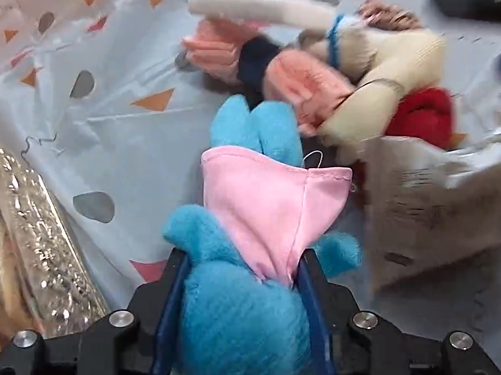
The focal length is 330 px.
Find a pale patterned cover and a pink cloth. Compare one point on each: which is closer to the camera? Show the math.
Pale patterned cover: at (55, 44), depth ≈ 30.5 cm
Pink cloth: at (272, 207), depth ≈ 12.3 cm
Comparison: 12.3 < 30.5
Closer to the camera: pink cloth
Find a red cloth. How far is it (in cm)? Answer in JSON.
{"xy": [423, 113], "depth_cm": 17.9}
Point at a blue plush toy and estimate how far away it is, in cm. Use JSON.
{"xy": [245, 369], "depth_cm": 8.2}
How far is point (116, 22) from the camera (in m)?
0.282
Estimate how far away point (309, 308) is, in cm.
9.0
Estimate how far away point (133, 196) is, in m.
0.209
